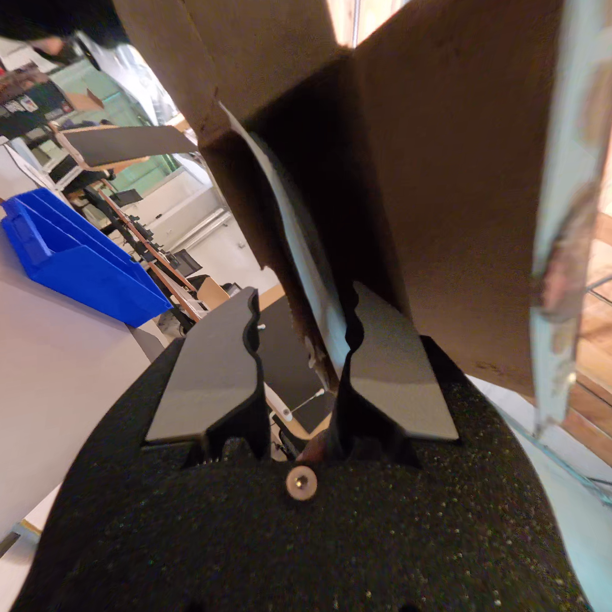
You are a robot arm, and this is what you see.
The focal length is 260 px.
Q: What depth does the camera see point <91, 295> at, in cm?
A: 52.0 cm
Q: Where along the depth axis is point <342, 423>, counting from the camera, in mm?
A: 84 mm
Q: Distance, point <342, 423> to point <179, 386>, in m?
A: 0.052 m
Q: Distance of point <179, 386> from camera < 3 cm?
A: No
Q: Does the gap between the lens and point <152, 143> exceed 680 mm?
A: Yes
